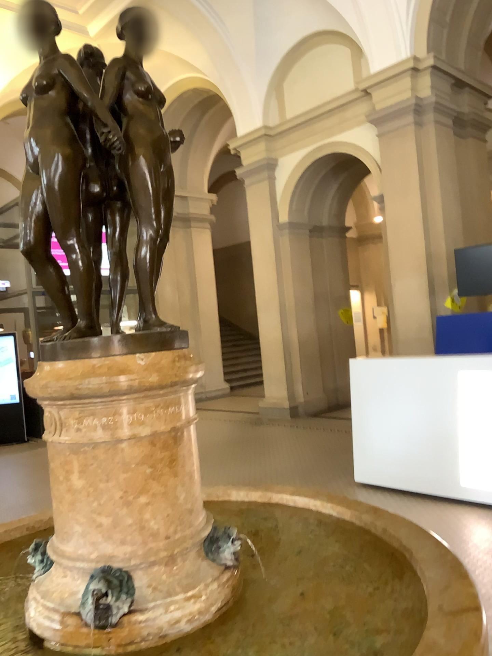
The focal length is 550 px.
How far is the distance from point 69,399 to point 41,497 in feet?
4.40

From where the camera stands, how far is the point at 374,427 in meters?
4.77

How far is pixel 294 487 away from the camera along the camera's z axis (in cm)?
253

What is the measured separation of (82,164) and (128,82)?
284mm

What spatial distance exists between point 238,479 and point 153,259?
350 centimetres

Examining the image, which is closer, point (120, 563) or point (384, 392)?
point (120, 563)

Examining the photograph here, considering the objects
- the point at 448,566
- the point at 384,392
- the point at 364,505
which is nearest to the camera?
the point at 448,566

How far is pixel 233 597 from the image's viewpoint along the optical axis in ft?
5.40

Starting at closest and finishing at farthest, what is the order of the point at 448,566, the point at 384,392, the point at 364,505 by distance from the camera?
the point at 448,566 < the point at 364,505 < the point at 384,392

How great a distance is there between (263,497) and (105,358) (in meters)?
1.27

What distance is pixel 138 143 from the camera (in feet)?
5.23

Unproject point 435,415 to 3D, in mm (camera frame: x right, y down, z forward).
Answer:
(1510, 713, 4383)

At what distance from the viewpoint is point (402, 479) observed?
15.2ft

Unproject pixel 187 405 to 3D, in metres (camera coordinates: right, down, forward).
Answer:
(-0.18, 0.23, 1.62)

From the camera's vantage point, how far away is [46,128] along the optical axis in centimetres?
150

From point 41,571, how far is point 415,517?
3.33m

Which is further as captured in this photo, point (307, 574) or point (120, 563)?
point (307, 574)

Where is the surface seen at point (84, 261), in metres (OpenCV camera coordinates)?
(-0.47, -0.19, 1.58)

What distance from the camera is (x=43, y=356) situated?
1525 millimetres

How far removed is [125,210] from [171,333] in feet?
1.33

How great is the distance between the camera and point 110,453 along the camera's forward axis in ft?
4.88

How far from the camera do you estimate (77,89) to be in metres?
1.54

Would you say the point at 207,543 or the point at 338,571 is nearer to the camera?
the point at 207,543
